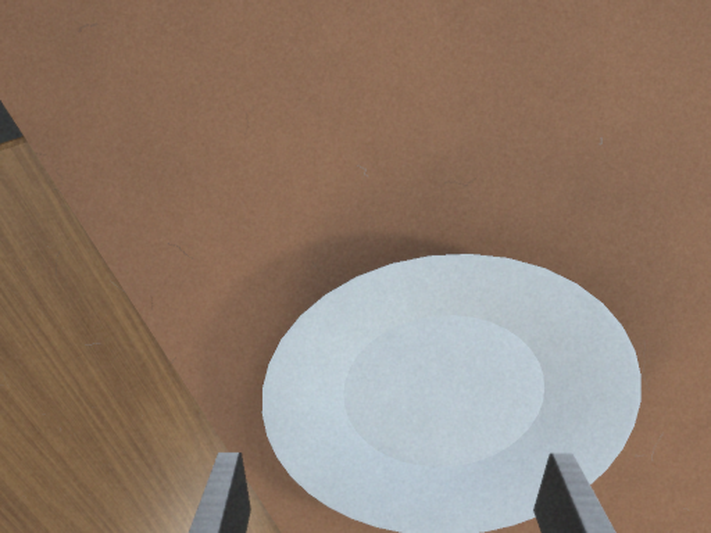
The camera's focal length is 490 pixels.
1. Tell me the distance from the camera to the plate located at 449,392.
24.1 centimetres
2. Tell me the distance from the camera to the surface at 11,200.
20.7 centimetres
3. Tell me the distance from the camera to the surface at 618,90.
17.7 centimetres
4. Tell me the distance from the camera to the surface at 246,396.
25.2 centimetres
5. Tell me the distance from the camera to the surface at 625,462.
26.5 centimetres
